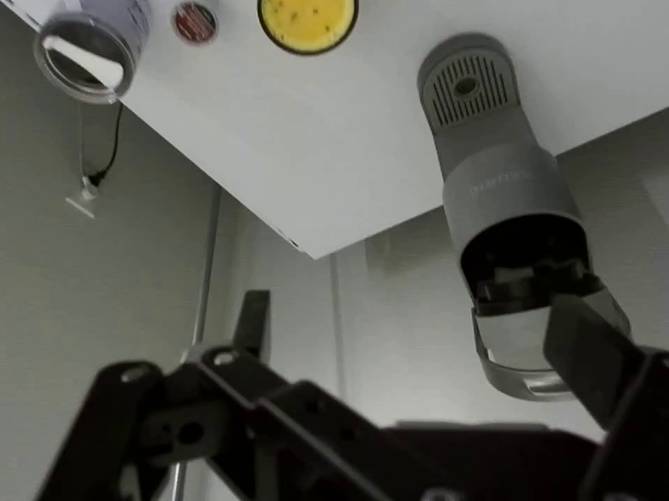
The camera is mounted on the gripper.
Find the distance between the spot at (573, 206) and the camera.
I'd estimate 16.7 in.

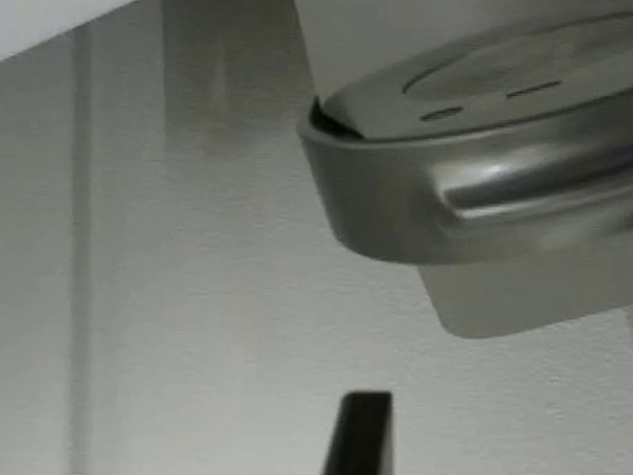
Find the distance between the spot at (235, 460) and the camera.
I'd estimate 28.8 in.

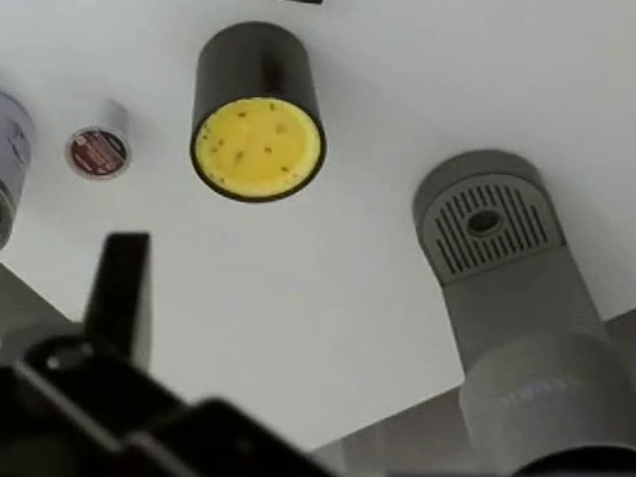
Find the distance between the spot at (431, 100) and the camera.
I'd estimate 28.6 in.

